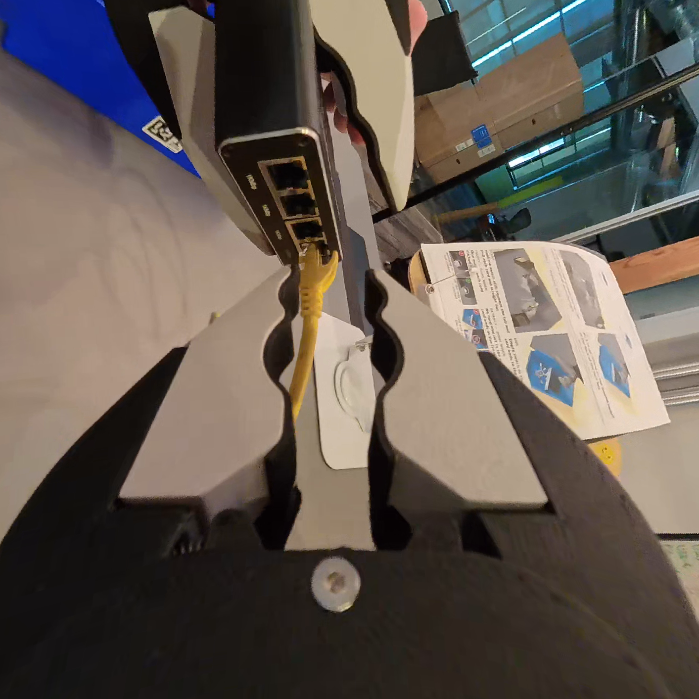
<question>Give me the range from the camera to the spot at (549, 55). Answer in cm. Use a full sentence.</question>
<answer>The depth of the spot at (549, 55) is 328.5cm.</answer>
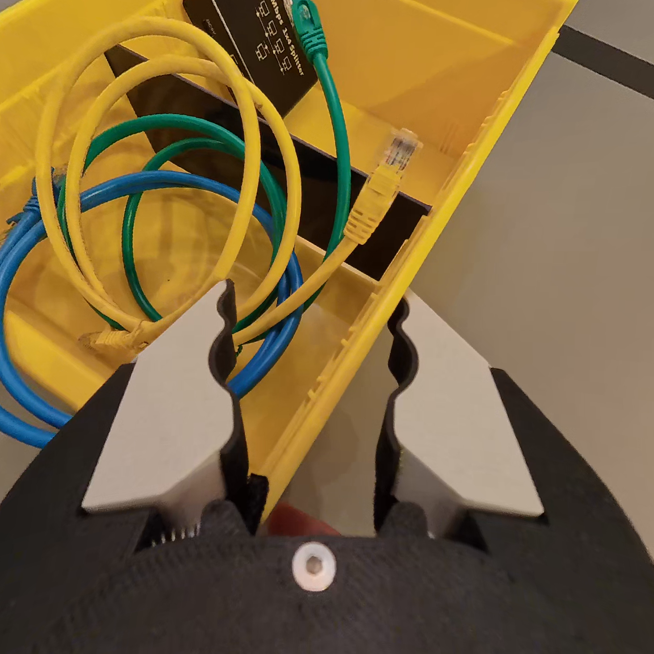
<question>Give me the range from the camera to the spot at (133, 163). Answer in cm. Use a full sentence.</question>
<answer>The depth of the spot at (133, 163) is 22.6cm.</answer>
